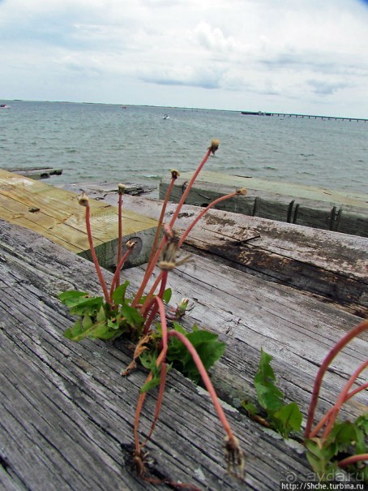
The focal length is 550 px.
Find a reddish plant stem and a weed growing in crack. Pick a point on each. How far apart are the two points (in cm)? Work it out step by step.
Reddish plant stem: at (170, 226), depth ≈ 46.7 cm
Weed growing in crack: at (147, 325), depth ≈ 51.0 cm
Difference across the image ≈ 9.4 cm
Depth difference = 51.0 − 46.7 = 4.3 cm
Straight-line distance = √(difference across the image² + depth difference²) = √(9.4² + 4.3²) = 10.3 cm
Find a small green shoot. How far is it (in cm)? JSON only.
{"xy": [273, 401], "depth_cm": 44.6}
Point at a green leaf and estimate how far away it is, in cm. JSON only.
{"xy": [267, 385], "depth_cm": 46.8}
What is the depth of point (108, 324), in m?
0.516
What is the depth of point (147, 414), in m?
0.443
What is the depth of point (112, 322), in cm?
51.7
